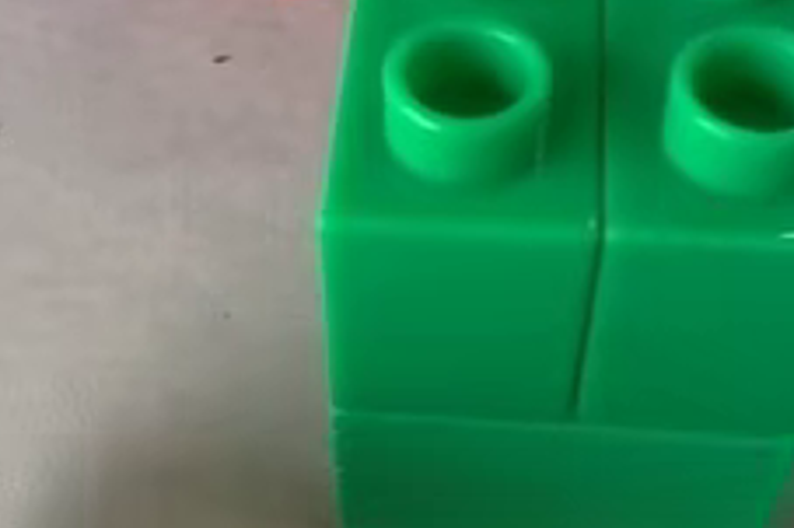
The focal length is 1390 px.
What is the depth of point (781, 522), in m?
0.10
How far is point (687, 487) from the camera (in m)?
0.09
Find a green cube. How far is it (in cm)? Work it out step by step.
Pixel: (466, 141)
Edges: (336, 125), (598, 140)
Size in pixels = sqrt((598 - 336)^2 + (140 - 125)^2) = 262 px
True size ≈ 1.5 cm
Distance = focal length * true size / size in pixels = 1390 * 1.5 / 262 = 8.0 cm
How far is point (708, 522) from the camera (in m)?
0.10
